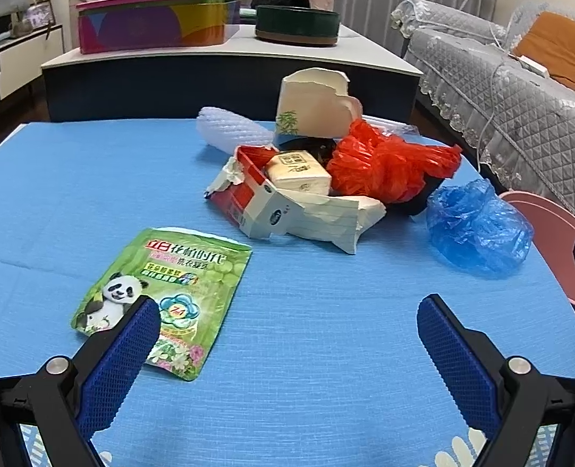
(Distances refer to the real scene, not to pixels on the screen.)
| est. distance the spot at pixel [240, 432] to the spot at pixel [329, 239] | 16 cm |
| range to the spot at pixel [565, 194] | 60 cm |
| camera range gap the spot at pixel [58, 117] over the spot at pixel [455, 438] | 27 cm |
| sensor-to-spot at pixel [329, 239] distance | 27 cm |
| the spot at pixel [492, 307] observed depth | 23 cm |
| more distant of the spot at pixel [240, 432] / the spot at pixel [180, 13] | the spot at pixel [180, 13] |
